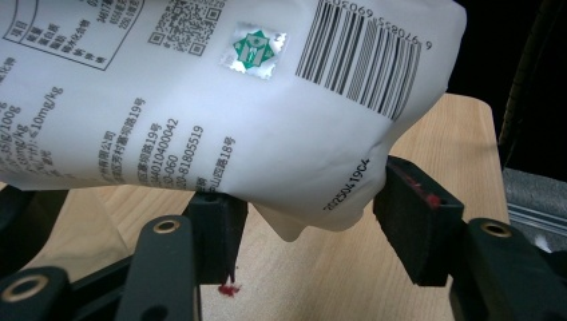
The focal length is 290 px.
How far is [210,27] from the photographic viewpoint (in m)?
0.06

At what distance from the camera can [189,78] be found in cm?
6.2

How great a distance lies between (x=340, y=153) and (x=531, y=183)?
4.453 ft

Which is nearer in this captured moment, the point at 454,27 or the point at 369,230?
the point at 454,27

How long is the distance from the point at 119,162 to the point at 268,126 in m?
0.04

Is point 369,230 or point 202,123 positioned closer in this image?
point 202,123

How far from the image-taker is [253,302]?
5.62 inches

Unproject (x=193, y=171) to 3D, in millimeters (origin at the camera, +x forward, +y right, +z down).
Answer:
(65, -20, 2)

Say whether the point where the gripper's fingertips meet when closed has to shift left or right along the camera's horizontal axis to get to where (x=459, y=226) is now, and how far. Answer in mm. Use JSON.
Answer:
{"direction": "right", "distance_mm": 31}

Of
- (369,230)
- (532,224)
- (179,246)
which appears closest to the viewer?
(179,246)

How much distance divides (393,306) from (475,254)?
9.8cm

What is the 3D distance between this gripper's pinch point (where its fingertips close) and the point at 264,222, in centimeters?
8.1

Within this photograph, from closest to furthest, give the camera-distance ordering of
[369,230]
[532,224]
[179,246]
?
[179,246]
[369,230]
[532,224]

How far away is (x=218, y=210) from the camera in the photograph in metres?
0.06

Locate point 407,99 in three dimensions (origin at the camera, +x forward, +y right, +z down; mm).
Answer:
(68, 29, -14)

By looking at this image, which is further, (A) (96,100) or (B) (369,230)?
(B) (369,230)

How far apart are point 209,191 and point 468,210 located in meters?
0.19

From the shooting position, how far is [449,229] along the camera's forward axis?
0.220 feet

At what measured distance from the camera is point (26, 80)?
6.8cm

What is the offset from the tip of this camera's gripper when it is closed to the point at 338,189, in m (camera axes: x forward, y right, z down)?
(-0.042, 0.004, 0.000)

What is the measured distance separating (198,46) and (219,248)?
46 mm

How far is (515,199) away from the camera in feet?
3.38

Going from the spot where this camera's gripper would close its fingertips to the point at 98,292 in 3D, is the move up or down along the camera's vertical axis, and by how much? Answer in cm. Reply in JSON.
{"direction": "down", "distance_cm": 1.9}

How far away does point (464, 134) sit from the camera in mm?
269

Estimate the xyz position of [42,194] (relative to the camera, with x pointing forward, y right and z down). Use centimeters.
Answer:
(9.1, -7.7, 1.1)

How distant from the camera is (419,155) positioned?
0.796ft
